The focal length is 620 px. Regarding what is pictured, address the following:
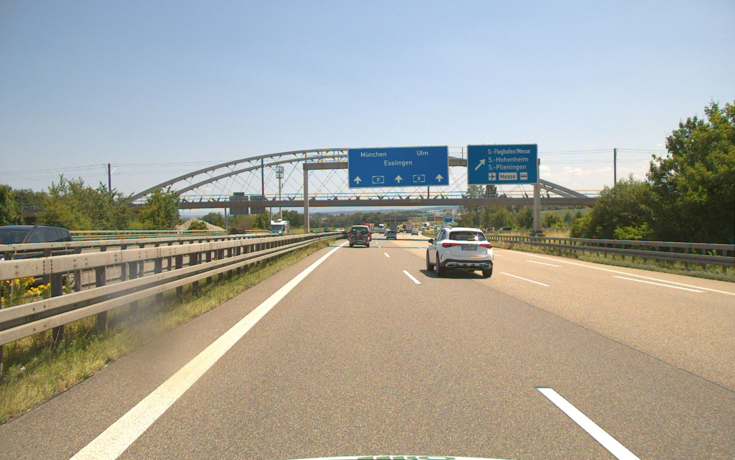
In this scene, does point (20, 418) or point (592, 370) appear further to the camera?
point (592, 370)

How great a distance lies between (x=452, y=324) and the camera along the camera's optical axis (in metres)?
10.5

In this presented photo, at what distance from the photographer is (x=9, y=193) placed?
147ft

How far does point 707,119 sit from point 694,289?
1798cm

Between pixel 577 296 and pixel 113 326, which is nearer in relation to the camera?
pixel 113 326

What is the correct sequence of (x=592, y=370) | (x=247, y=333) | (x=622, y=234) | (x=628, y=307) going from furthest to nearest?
(x=622, y=234) > (x=628, y=307) > (x=247, y=333) > (x=592, y=370)

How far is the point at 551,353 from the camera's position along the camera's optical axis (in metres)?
8.03

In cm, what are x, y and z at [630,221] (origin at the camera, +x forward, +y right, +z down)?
(3864, 1605, -30)

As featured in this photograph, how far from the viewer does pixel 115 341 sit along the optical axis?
28.2 feet

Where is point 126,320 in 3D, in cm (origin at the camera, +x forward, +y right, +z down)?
(988, -394, 143)

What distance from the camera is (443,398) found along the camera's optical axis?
5769 millimetres

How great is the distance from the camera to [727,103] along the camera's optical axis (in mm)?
31250

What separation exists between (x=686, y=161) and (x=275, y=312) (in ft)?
91.7

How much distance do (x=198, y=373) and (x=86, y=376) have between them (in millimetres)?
1128

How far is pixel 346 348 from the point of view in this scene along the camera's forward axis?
8.20m

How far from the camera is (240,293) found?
1504 centimetres

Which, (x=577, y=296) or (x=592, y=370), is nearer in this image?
(x=592, y=370)

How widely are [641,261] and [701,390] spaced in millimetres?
25847

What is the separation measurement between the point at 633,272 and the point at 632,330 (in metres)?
16.5

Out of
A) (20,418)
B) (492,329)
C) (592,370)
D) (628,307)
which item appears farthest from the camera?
(628,307)

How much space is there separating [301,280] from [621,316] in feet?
32.8

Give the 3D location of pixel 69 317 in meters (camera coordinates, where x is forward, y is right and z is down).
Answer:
(6.91, -3.40, 0.97)

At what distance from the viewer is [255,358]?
24.7ft
